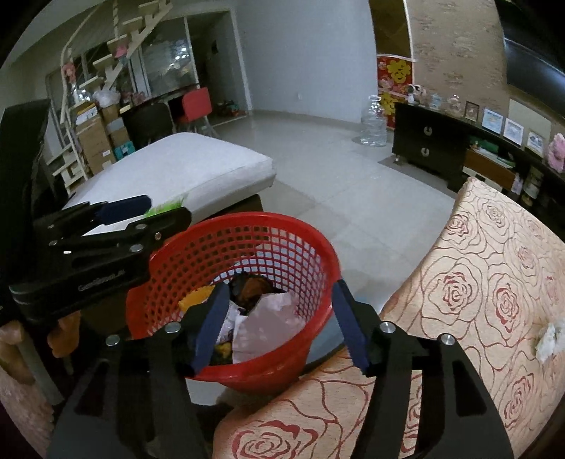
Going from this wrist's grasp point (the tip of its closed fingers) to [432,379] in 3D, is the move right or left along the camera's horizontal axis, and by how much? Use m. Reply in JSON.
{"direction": "right", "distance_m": 0.052}

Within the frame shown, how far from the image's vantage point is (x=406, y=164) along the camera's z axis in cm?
130.6

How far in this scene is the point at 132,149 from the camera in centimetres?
178.7

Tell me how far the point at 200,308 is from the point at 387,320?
195 millimetres

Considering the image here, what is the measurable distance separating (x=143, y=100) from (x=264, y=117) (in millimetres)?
1779

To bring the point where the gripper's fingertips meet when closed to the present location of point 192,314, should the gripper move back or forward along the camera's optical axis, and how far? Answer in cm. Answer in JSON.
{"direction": "back", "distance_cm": 4.5}

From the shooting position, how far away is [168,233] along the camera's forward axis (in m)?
0.133

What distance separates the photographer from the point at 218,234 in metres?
0.285

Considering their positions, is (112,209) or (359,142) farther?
(359,142)

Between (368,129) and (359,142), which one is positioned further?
(359,142)

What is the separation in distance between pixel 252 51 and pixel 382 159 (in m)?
2.647

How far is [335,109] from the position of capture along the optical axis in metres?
2.011

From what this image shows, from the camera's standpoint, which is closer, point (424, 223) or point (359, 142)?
point (424, 223)

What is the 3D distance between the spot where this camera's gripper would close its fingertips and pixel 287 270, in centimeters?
15.4

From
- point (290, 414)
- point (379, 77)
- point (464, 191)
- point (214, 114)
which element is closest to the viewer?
point (290, 414)

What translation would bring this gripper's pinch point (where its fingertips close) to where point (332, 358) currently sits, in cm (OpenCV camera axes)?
(4.9, 8.5, 5.2)

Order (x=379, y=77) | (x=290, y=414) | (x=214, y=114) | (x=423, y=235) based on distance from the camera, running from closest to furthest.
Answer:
1. (x=290, y=414)
2. (x=423, y=235)
3. (x=379, y=77)
4. (x=214, y=114)

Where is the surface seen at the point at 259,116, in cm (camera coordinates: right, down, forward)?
(-33.9, -185.2, 309.9)

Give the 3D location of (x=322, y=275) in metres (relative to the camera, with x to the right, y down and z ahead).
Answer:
(0.040, 0.041, 0.204)

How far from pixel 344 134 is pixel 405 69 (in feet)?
2.958

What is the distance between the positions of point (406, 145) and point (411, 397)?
4.657 feet

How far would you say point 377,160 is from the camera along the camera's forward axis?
137.9 cm

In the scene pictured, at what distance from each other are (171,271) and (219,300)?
7.04 inches

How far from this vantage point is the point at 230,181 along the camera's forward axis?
482mm

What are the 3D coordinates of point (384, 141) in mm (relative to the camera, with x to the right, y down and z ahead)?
(873, -768, 1569)

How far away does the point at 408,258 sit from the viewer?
739mm

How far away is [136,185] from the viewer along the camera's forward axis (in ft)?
1.636
